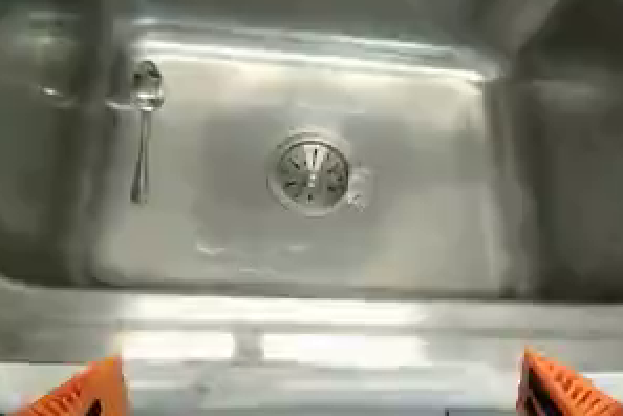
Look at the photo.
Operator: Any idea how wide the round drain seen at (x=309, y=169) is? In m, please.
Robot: 0.093 meters
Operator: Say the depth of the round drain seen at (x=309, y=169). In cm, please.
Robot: 59.1 centimeters
